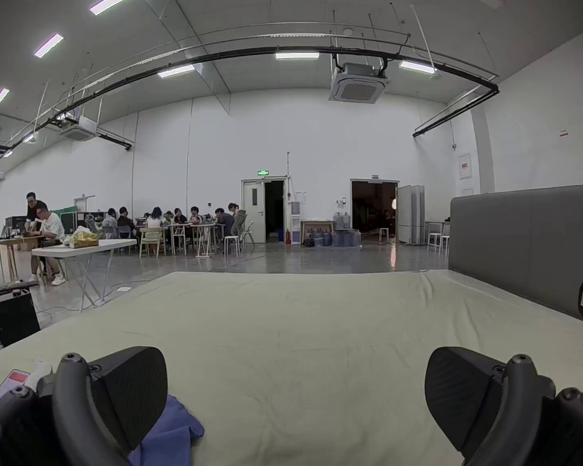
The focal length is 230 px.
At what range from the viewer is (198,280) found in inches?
51.76

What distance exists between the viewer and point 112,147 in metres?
7.09

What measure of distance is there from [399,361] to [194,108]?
29.234 ft

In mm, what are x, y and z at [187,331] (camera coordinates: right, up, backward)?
(-347, -326, -670)

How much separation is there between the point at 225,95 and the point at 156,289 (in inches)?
288.88

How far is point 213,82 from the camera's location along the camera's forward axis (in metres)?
5.49

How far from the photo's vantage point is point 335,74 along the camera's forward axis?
3500 mm

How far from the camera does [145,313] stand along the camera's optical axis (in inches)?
30.46

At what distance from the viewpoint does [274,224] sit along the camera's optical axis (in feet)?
25.02

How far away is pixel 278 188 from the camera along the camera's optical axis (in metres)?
7.43

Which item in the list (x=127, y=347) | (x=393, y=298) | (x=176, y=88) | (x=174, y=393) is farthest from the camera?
(x=176, y=88)

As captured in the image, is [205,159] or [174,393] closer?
[174,393]

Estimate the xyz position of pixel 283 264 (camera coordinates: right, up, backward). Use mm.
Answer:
(-151, -608, -4467)

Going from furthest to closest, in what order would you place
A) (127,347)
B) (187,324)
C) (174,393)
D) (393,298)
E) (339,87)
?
(339,87), (393,298), (187,324), (127,347), (174,393)

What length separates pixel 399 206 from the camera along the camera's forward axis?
271.07 inches

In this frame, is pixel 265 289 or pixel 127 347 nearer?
pixel 127 347

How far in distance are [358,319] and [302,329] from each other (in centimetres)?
21.6

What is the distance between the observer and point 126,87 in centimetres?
529.1

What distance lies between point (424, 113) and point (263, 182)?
6423mm

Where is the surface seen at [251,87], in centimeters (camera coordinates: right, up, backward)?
(-134.2, 491.1, -671.7)

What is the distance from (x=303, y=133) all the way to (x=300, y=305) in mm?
7087

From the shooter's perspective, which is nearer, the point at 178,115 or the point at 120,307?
the point at 120,307

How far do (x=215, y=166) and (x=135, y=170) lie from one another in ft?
10.99
